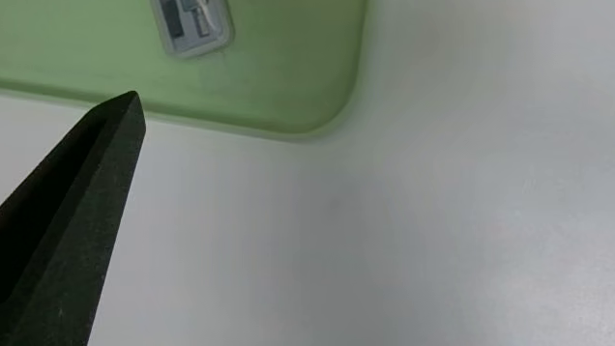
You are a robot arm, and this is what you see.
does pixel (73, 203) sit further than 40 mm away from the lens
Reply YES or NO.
YES
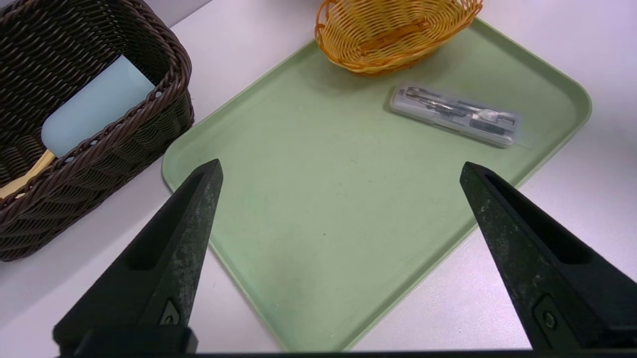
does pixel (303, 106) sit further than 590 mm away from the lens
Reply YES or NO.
NO
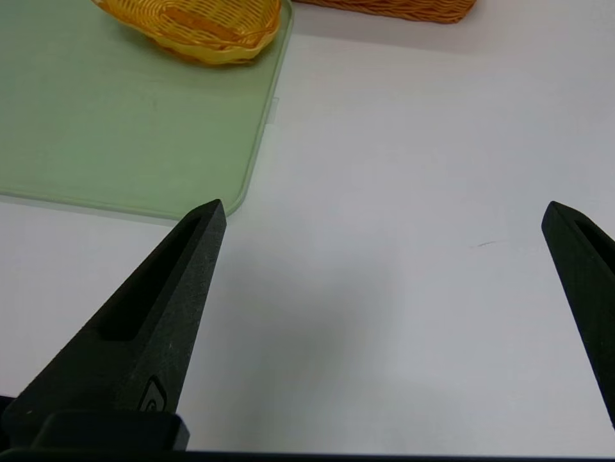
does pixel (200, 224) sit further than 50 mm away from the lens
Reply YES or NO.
YES
